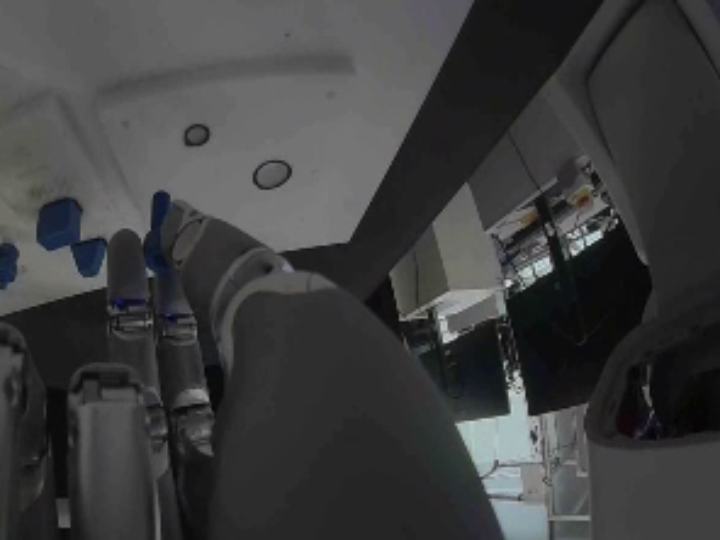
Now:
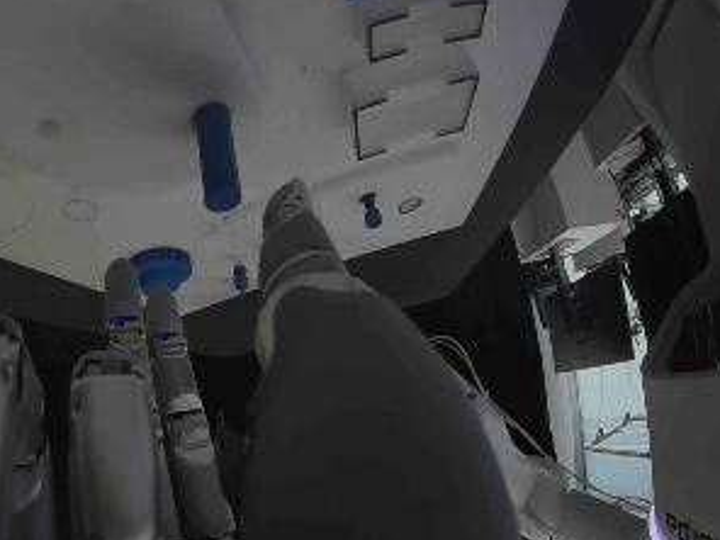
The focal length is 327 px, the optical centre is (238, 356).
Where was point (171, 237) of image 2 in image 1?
out of view
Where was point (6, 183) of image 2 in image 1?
out of view
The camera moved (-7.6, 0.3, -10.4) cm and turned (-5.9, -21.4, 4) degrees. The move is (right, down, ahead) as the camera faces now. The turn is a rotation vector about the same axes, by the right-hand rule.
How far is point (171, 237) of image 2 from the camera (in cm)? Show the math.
Same point in image 1: out of view, so can't triangulate
Depth by eye ≈ 25.0 cm
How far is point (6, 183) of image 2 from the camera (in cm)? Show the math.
Same point in image 1: out of view, so can't triangulate
Depth by eye ≈ 15.0 cm
